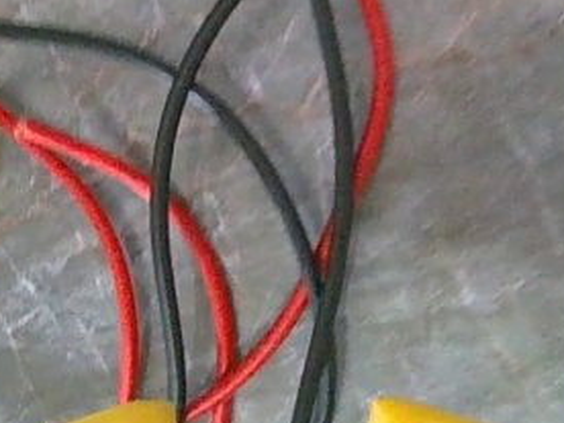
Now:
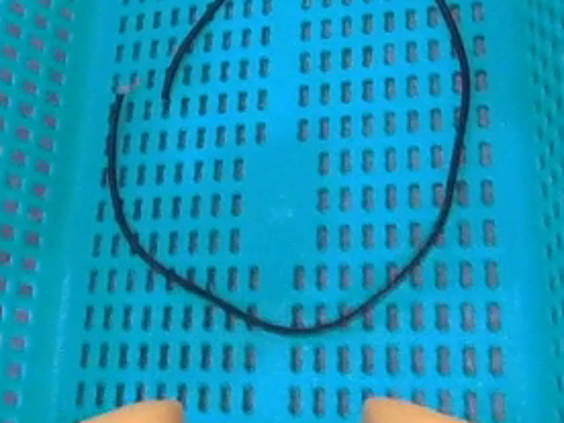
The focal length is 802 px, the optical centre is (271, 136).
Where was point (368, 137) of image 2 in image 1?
out of view
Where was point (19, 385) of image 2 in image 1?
out of view
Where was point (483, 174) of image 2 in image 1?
out of view
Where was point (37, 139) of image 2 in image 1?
out of view
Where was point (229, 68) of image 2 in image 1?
out of view
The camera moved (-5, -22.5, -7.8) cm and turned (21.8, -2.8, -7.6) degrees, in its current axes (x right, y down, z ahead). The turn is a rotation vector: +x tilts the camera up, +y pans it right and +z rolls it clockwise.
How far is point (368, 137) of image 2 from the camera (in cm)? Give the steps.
Match in image 1: out of view, so can't triangulate
Depth ≈ 31.7 cm
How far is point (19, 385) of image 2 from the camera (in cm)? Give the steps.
Match in image 1: out of view, so can't triangulate
Depth ≈ 31.4 cm
